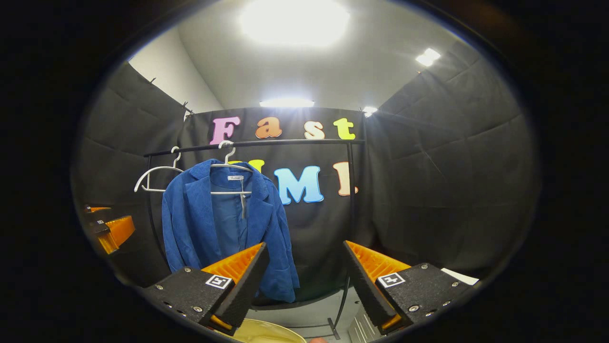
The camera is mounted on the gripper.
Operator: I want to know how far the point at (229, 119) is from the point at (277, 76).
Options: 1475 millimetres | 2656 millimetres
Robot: 1475 millimetres
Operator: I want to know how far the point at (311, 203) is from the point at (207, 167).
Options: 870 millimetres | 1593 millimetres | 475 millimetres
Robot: 870 millimetres
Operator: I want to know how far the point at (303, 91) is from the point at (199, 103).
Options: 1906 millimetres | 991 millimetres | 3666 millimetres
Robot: 1906 millimetres
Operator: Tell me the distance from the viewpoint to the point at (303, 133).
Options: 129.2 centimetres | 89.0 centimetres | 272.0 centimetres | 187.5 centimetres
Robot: 129.2 centimetres
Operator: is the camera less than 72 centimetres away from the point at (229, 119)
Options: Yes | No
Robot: No
